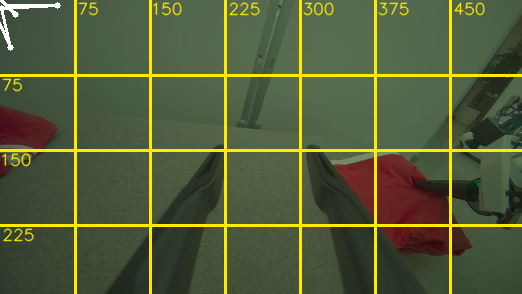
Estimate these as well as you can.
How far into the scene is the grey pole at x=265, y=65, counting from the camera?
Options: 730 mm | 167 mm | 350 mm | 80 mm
730 mm
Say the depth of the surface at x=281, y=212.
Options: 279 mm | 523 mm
279 mm
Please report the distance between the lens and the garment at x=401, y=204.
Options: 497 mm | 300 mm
300 mm
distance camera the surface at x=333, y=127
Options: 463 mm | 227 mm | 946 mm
946 mm
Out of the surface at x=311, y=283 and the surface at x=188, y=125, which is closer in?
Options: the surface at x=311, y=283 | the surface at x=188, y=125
the surface at x=311, y=283
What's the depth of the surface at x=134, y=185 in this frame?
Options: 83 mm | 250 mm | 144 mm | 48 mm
250 mm
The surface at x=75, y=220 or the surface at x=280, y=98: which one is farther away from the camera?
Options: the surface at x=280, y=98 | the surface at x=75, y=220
the surface at x=280, y=98
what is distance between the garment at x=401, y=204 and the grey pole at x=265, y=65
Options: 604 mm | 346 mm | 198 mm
604 mm
